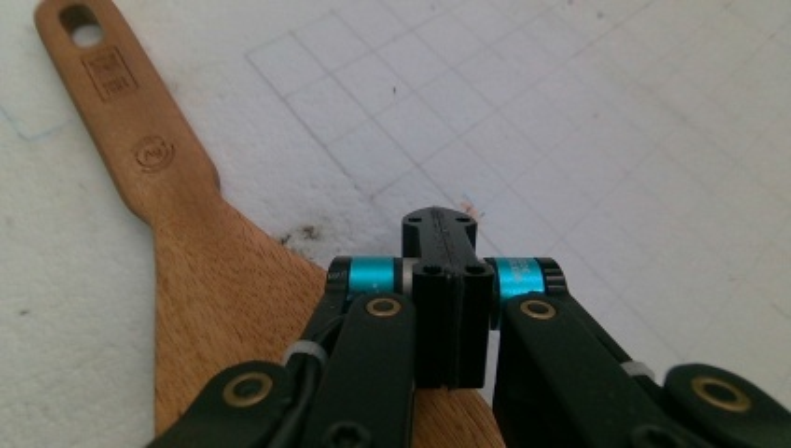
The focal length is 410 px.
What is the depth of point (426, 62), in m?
0.152
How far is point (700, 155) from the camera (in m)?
0.149
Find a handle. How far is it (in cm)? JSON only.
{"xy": [161, 167], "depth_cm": 11.3}
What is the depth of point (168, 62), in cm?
13.8
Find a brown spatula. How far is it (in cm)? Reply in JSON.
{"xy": [237, 286], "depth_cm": 10.4}
